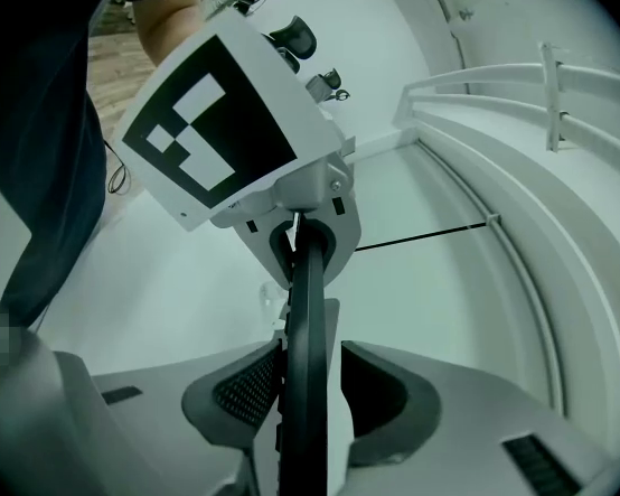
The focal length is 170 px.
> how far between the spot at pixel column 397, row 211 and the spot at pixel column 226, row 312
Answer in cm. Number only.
113.6
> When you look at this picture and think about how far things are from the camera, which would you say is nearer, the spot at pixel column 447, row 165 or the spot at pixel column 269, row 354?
spot at pixel column 269, row 354
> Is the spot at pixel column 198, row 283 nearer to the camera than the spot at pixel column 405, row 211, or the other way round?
spot at pixel column 198, row 283
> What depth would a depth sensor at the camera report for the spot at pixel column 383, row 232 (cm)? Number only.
100.7
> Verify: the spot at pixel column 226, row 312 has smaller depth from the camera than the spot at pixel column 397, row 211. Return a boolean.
true
